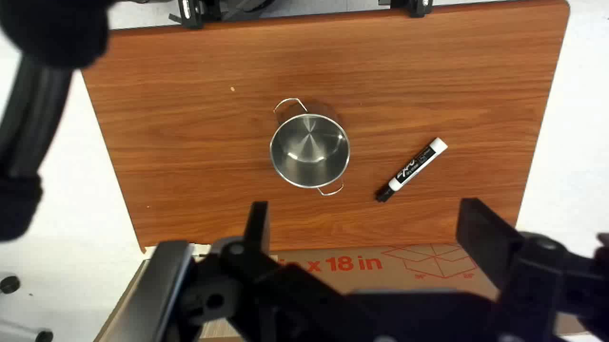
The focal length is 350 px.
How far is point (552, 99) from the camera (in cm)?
50.2
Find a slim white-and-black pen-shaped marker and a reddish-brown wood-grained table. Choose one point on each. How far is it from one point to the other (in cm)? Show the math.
Slim white-and-black pen-shaped marker: at (412, 169), depth ≈ 49.4 cm
Reddish-brown wood-grained table: at (181, 142), depth ≈ 48.2 cm
Gap in the image plane ≈ 32.6 cm
Depth gap = 49.4 - 48.2 = 1.2 cm
Distance = √(gap in the image plane² + depth gap²) = √(32.6² + 1.2²) = 32.6 cm
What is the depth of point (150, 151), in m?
0.488
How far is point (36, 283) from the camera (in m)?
0.911
